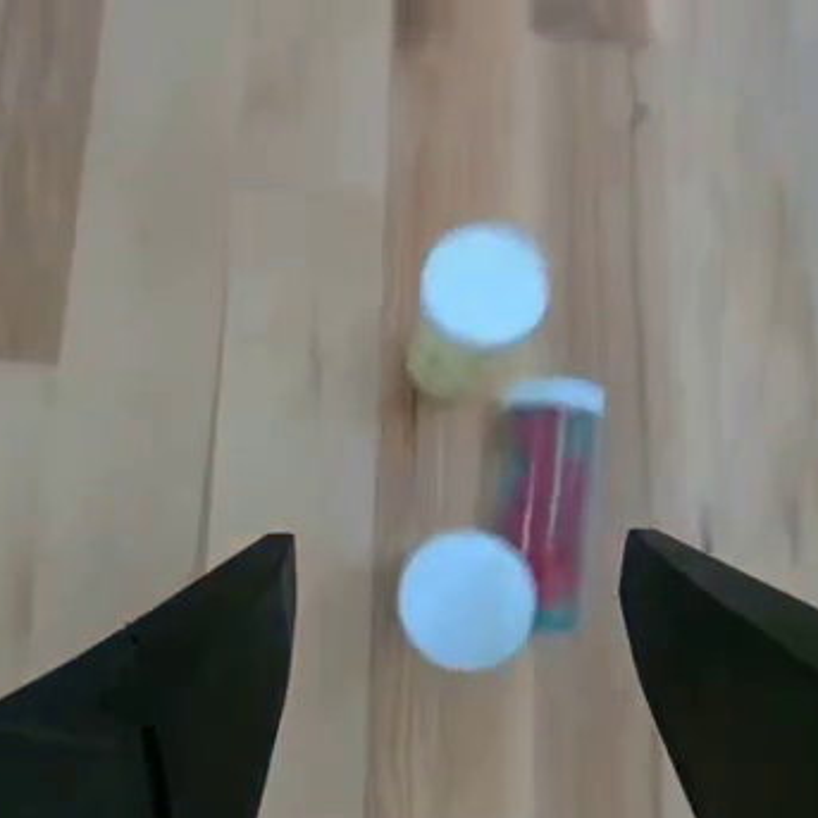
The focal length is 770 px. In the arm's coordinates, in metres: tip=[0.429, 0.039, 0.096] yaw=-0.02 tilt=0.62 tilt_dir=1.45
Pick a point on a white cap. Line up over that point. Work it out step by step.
White cap: pixel (468, 583)
Going straight down, the gripper lands at: (432, 581)
Error right in the image ~ 0.007 m
Error up in the image ~ -0.001 m
Image right, in the arm's axes = (cos(yaw), sin(yaw)) = (cos(-0.02), sin(-0.02)) = (1.000, -0.020)
Image up, in the arm's axes = (-sin(yaw), cos(yaw)) = (0.020, 1.000)
Move = error right * image right + error up * image up = 0.007 * (1.000, -0.020) + (-0.001) * (0.020, 1.000) = (0.007, -0.001) m
Target = tip + move = (0.429, 0.039) + (0.007, -0.001) = (0.436, 0.038) m
Distance to move = sqrt(0.007**2 + (-0.001)**2) = 0.007 m
Already lined up (within 0.02 m)? 0.007 < 0.02, so yes
